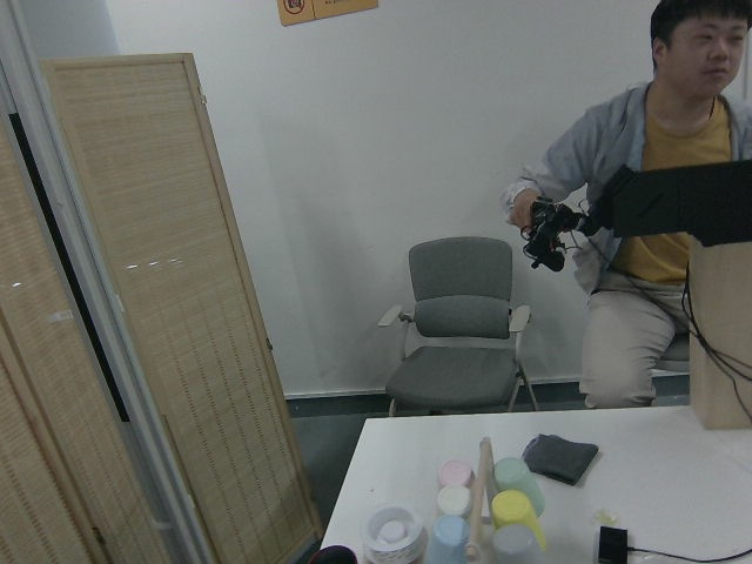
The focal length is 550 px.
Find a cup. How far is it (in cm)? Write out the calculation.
Location: (512, 475)
Opposite edges: (495, 464), (542, 495)
Apparent size = sqrt((542 - 495)**2 + (495 - 464)**2) = 56 px
Real size ~ 8.6 cm
Distance from the camera = focal length * real size / apparent size = 550 * 8.6 / 56 = 84.5 cm
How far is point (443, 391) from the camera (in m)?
2.007
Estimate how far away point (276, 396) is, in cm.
182.8
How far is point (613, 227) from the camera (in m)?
1.006
